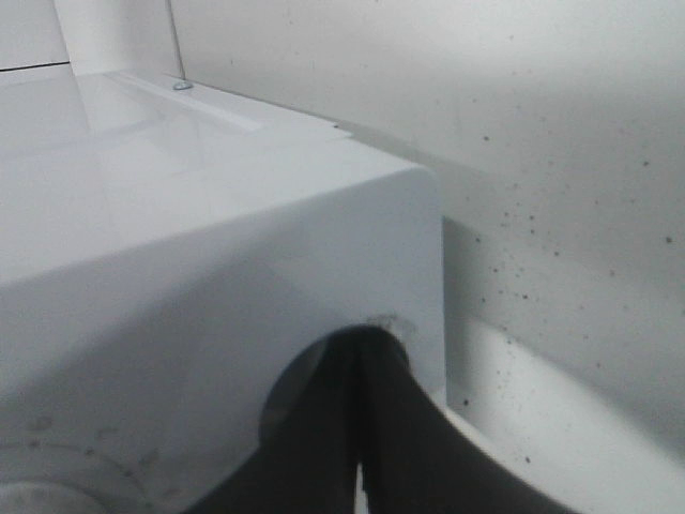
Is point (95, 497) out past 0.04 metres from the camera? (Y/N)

Y.

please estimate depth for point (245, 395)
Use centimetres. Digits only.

9.3

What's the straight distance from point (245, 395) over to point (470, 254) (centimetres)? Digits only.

6.4

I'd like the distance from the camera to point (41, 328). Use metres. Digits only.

0.074

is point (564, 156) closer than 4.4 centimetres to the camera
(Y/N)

N.

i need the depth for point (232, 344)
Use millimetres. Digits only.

89

